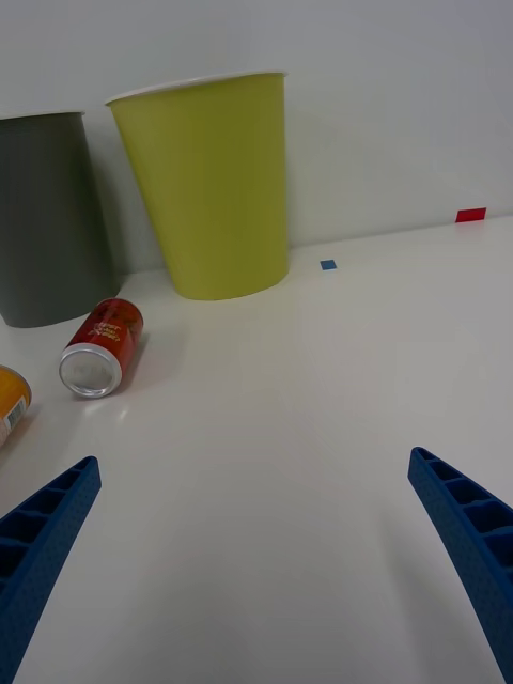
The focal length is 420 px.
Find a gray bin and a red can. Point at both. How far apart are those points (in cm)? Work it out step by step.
Gray bin: at (53, 248), depth ≈ 49.8 cm
Red can: at (100, 353), depth ≈ 33.6 cm
Difference across the image ≈ 16.8 cm
Depth difference = 49.8 - 33.6 = 16.2 cm
Distance = √(difference across the image² + depth difference²) = √(16.8² + 16.2²) = 23.3 cm
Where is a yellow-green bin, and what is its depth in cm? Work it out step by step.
Pixel: (211, 176)
Opposite edges: (194, 79), (219, 298)
Apparent size = √((219 - 194)² + (298 - 79)²) = 220 px
Physical size ≈ 22.9 cm
Depth = focal length · physical size / apparent size = 420 · 22.9 / 220 = 43.7 cm
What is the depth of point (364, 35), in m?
0.523
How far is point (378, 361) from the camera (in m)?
0.345
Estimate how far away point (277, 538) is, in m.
0.216
